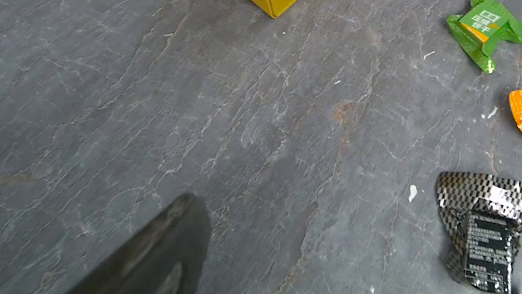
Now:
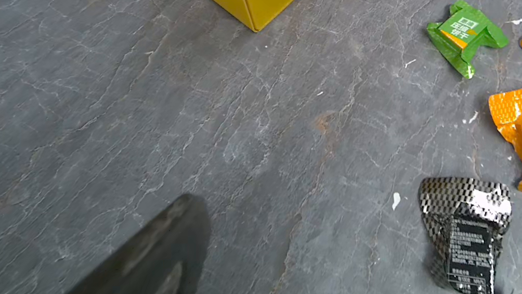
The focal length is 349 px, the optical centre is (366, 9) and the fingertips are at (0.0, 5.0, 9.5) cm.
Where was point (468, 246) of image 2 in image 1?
[486, 243]
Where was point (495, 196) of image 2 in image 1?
[514, 194]
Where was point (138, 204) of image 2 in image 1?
[157, 185]
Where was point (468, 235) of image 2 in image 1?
[486, 232]
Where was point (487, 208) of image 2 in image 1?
[506, 206]
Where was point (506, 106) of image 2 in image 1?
out of view
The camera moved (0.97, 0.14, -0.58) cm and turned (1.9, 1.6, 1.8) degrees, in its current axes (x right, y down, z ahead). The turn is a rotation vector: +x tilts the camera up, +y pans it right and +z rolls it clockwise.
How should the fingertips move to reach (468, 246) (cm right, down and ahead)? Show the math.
In image 1: (486, 243)
Lens distortion: small
Without the rotation = (486, 243) rotated by (-1.9, -1.6, -1.8) degrees = (485, 254)
Parallax in x = 485 - 468 = 17 px
Pixels from centre = 485 - 366 = 119 px
Depth = (focal length · move right - pixels from centre · move ahead) / parallax = (349 · 0.97 - 119 · (-0.58)) / 17 = (338.53 - (-69.02)) / 17 = 407.55 / 17 = 24.0 cm
Right of the camera ≈ 7.0 cm
Down from the camera ≈ 15.3 cm
Offset = (right, down, depth) - fingertips = (7.0, 15.3, 24.0) - (0.0, 5.0, 9.5) = (7.0, 10.3, 14.5) cm
Between the fingers? no
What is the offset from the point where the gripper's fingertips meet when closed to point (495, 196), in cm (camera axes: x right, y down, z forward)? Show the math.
In image 1: (514, 194)
Lens distortion: small
Without the rotation = (514, 194) rotated by (-1.9, -1.6, -1.8) degrees = (511, 202)
Parallax in x = 511 - 495 = 16 px
Pixels from centre = 511 - 366 = 145 px
Depth = (focal length · move right - pixels from centre · move ahead) / parallax = (349 · 0.97 - 145 · (-0.58)) / 16 = (338.53 - (-84.1)) / 16 = 422.63 / 16 = 26.4 cm
Right of the camera ≈ 9.7 cm
Down from the camera ≈ 13.3 cm
Offset = (right, down, depth) - fingertips = (9.7, 13.3, 26.4) - (0.0, 5.0, 9.5) = (9.7, 8.3, 16.9) cm
Between the fingers? no
